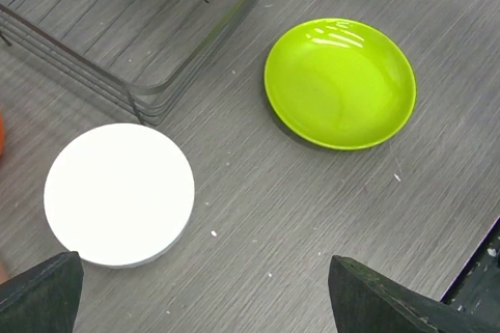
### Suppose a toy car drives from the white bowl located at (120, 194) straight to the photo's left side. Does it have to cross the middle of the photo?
No

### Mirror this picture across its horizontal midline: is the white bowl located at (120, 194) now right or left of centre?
Left

